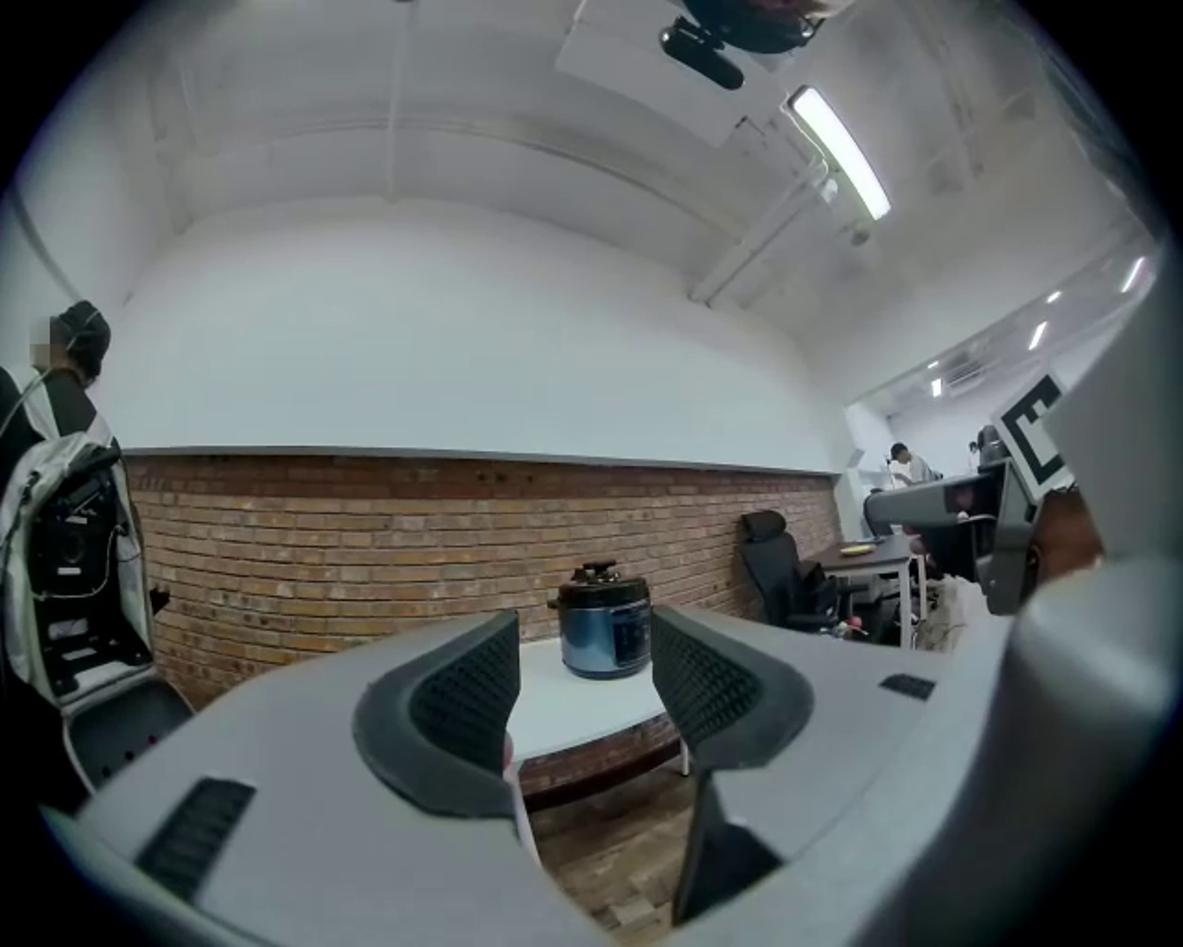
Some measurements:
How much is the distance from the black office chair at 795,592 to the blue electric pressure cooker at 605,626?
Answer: Best guess: 1227 mm.
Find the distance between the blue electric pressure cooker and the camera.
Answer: Approximately 582 mm.
